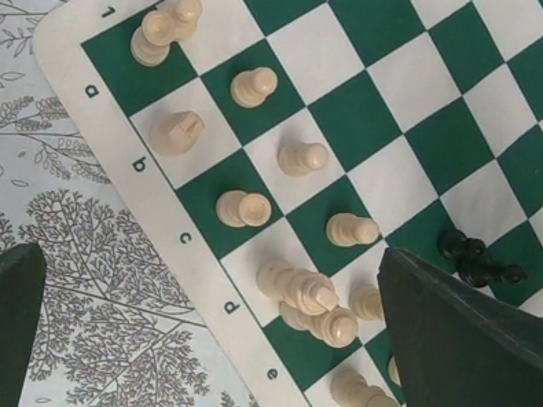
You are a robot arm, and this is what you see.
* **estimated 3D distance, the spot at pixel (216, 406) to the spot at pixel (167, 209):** 90 mm
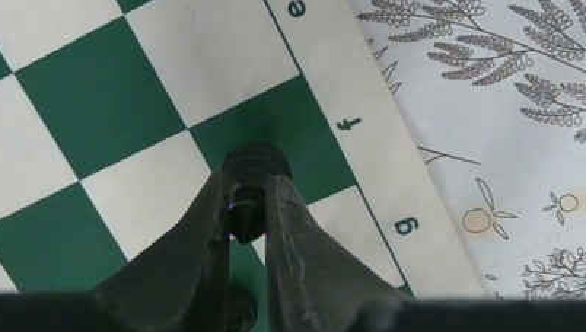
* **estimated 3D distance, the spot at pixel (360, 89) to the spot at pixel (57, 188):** 95 mm
